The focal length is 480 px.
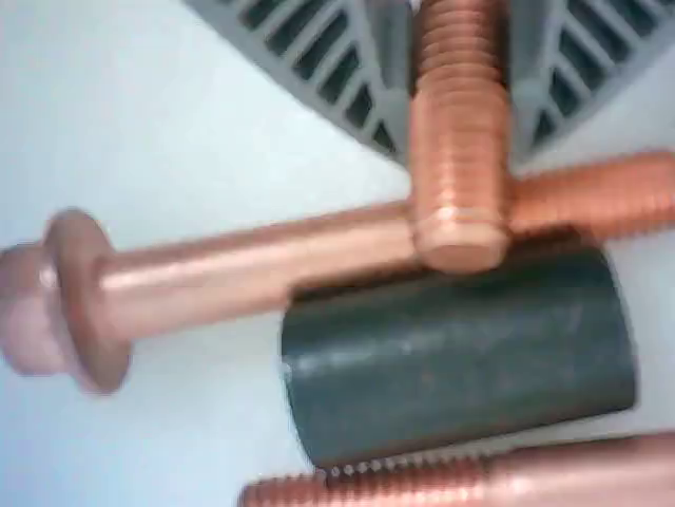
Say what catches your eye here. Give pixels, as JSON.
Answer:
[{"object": "dark sleeve", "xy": [459, 360]}, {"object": "copper bolt", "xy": [459, 158]}]

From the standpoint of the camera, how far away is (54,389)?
132mm

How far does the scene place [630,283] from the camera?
0.424 ft
